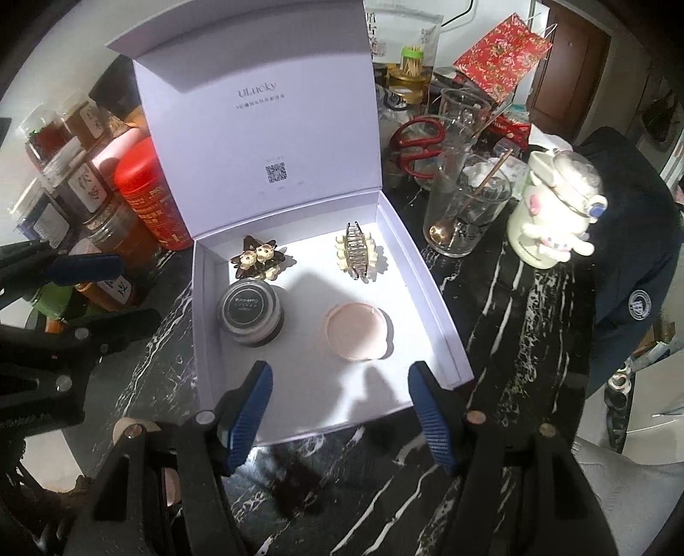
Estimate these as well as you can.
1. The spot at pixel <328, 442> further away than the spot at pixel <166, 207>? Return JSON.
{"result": false}
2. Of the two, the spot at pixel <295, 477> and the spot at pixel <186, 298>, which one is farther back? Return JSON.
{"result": "spot at pixel <186, 298>"}
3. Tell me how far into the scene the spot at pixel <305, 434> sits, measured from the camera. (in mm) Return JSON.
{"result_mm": 220}
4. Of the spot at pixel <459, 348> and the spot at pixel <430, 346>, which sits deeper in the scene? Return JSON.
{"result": "spot at pixel <430, 346>"}
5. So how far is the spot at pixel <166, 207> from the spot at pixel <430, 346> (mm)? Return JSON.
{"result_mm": 346}
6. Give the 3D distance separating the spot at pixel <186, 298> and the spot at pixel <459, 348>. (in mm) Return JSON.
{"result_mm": 316}
